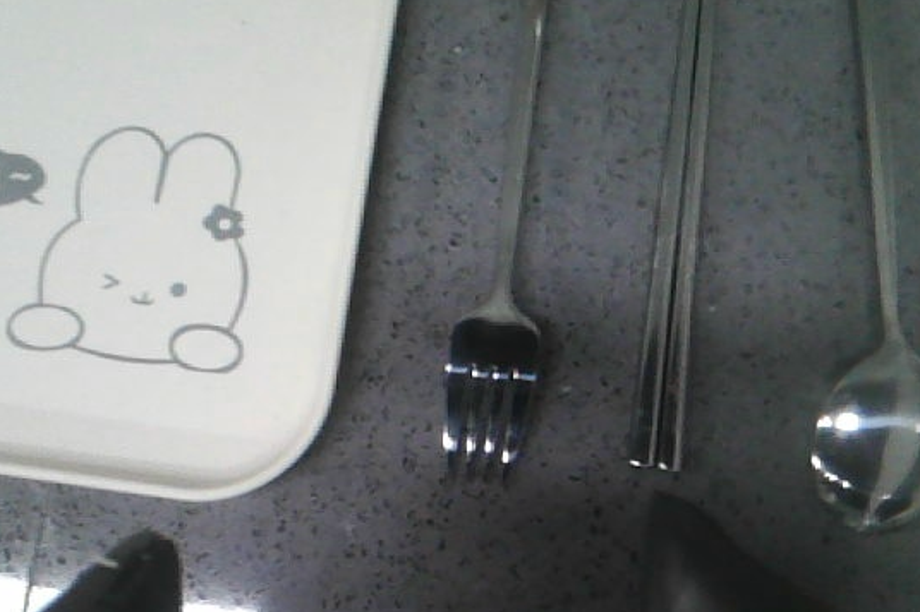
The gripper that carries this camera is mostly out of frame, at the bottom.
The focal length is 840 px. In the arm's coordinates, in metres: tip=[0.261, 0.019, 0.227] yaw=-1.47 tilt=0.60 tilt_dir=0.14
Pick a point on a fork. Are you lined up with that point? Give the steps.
Fork: at (496, 340)
Where the gripper would land, going straight down: (431, 573)
Gap right in the picture ~ 0.019 m
Gap up in the picture ~ 0.063 m
Picture right, in the arm's axes = (cos(yaw), sin(yaw)) = (cos(-1.47), sin(-1.47)) = (0.101, -0.995)
Picture up, in the arm's axes = (-sin(yaw), cos(yaw)) = (0.995, 0.101)
Move = gap right * picture right + gap up * picture up = 0.019 * (0.101, -0.995) + 0.063 * (0.995, 0.101) = (0.065, -0.013) m
New position = tip + move = (0.261, 0.019) + (0.065, -0.013) = (0.326, 0.006) m
Length of the move = sqrt(0.065**2 + (-0.013)**2) = 0.066 m
Lined up (within 0.02 m)? 0.066 >= 0.02, so no
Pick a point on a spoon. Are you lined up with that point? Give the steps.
Spoon: at (881, 453)
Where the gripper would land, going straight down: (431, 573)
Gap right in the picture ~ 0.122 m
Gap up in the picture ~ 0.031 m
Picture right, in the arm's axes = (cos(yaw), sin(yaw)) = (cos(-1.47), sin(-1.47)) = (0.101, -0.995)
Picture up, in the arm's axes = (-sin(yaw), cos(yaw)) = (0.995, 0.101)
Move = gap right * picture right + gap up * picture up = 0.122 * (0.101, -0.995) + 0.031 * (0.995, 0.101) = (0.043, -0.118) m
New position = tip + move = (0.261, 0.019) + (0.043, -0.118) = (0.304, -0.099) m
Length of the move = sqrt(0.043**2 + (-0.118)**2) = 0.126 m
Lined up (within 0.02 m)? 0.126 >= 0.02, so no
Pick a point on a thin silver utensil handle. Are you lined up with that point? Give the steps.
Thin silver utensil handle: at (531, 28)
Where the gripper would land, going straight down: (431, 573)
Gap right in the picture ~ 0.034 m
Gap up in the picture ~ 0.161 m
Picture right, in the arm's axes = (cos(yaw), sin(yaw)) = (cos(-1.47), sin(-1.47)) = (0.101, -0.995)
Picture up, in the arm's axes = (-sin(yaw), cos(yaw)) = (0.995, 0.101)
Move = gap right * picture right + gap up * picture up = 0.034 * (0.101, -0.995) + 0.161 * (0.995, 0.101) = (0.164, -0.018) m
New position = tip + move = (0.261, 0.019) + (0.164, -0.018) = (0.425, 0.001) m
Length of the move = sqrt(0.164**2 + (-0.018)**2) = 0.165 m
Lined up (within 0.02 m)? 0.165 >= 0.02, so no
